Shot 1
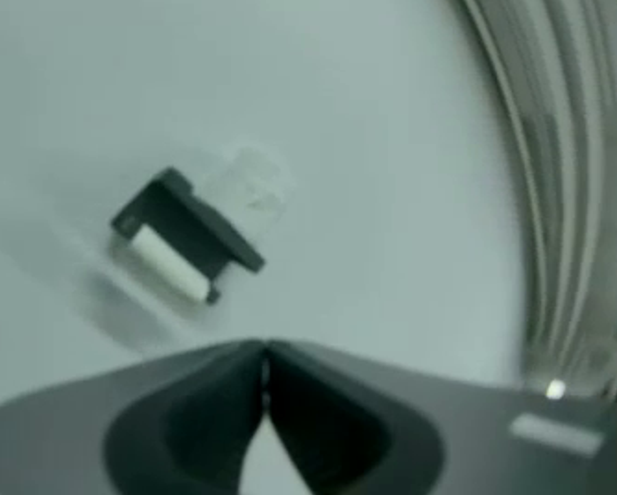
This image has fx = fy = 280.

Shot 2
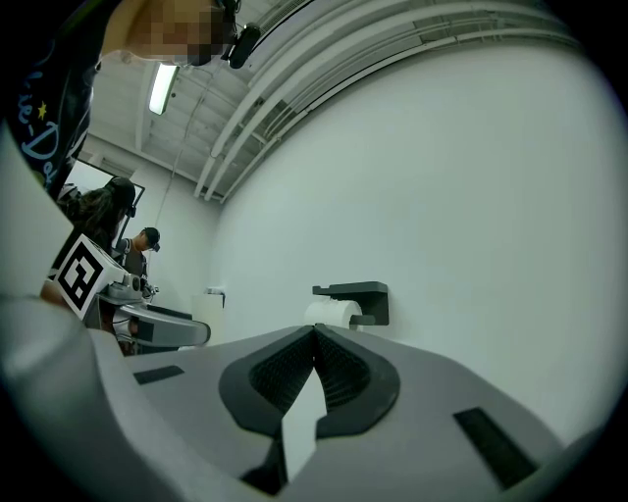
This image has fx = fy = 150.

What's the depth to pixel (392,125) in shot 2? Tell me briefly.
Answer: Pixel (392,125) in shot 2 sits about 19.1 inches away.
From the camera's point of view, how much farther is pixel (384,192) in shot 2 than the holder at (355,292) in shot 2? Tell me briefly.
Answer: 5.2 inches farther.
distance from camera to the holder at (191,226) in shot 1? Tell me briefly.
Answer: 14.5 inches from the camera.
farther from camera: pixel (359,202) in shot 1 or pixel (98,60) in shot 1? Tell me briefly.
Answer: Pixel (359,202) in shot 1 is further.
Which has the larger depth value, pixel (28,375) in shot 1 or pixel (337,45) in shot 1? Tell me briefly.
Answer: Pixel (337,45) in shot 1, I'd say.
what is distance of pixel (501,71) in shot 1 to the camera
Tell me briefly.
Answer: Maybe 42.6 inches.
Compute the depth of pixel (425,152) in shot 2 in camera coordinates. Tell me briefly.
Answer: The depth is 14.4 inches.
